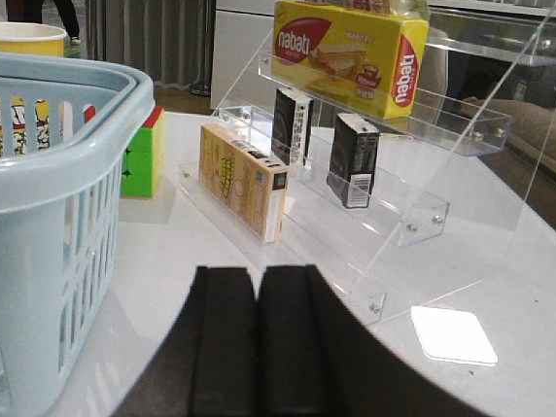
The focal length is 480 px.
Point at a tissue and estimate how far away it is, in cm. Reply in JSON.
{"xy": [352, 160], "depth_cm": 41.4}
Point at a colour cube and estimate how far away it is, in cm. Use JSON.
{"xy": [142, 155], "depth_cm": 56.0}
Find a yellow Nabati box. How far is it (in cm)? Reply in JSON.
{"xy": [348, 52], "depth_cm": 47.9}
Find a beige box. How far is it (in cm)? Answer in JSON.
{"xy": [242, 179], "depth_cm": 51.3}
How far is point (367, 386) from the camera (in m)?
0.073
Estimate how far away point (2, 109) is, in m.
0.389
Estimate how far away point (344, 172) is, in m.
0.428
